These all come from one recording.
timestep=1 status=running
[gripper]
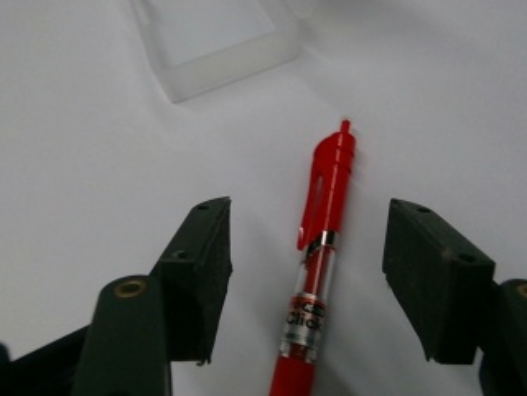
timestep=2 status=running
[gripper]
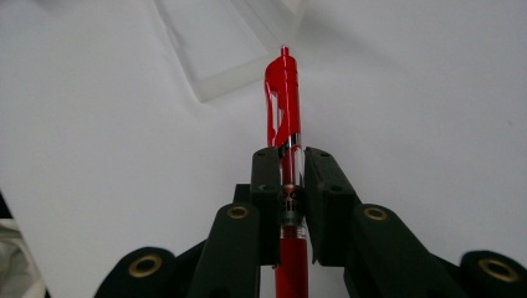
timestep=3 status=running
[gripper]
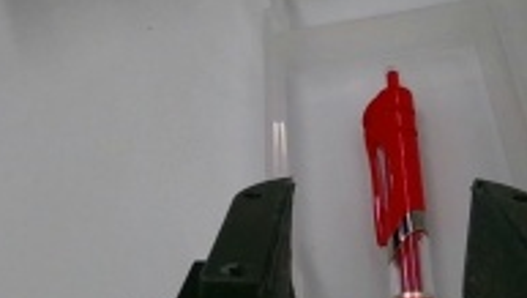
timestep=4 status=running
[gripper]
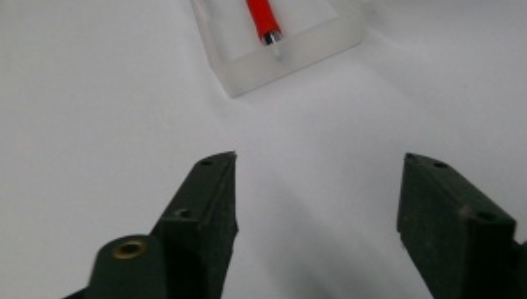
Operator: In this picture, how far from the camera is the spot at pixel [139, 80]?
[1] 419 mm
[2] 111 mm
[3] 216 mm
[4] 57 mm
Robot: 3
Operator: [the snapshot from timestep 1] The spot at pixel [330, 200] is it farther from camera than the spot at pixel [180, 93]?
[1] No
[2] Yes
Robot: 1
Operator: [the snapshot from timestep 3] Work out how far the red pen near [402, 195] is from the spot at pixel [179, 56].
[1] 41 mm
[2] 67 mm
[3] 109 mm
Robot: 3
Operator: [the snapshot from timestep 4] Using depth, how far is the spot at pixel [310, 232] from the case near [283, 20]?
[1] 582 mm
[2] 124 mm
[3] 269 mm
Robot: 2
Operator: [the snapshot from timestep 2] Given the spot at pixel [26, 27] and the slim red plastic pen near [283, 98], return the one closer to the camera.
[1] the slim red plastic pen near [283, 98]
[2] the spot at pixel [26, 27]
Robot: 1
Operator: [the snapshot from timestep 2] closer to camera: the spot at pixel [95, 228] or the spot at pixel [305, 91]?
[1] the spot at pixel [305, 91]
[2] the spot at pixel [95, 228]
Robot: 2
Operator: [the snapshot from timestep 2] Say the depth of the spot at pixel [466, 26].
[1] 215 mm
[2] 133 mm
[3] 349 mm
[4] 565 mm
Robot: 1
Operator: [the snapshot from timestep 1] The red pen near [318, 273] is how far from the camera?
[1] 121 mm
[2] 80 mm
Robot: 1
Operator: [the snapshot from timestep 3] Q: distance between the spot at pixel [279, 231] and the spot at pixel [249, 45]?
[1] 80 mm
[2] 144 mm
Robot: 2
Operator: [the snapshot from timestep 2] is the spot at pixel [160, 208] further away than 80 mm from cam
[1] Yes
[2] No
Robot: 1
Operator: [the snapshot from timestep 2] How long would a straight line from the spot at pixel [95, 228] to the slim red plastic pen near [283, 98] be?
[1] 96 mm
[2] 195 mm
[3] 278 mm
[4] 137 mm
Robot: 4
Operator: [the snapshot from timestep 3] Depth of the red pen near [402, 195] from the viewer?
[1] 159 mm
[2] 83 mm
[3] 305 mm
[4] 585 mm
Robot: 1
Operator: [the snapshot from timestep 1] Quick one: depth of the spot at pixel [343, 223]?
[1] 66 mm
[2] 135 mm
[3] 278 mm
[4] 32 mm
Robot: 2
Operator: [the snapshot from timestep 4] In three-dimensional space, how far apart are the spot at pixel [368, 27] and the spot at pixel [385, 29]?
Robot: 9 mm
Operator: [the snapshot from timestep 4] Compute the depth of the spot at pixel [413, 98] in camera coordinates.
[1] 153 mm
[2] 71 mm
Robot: 1
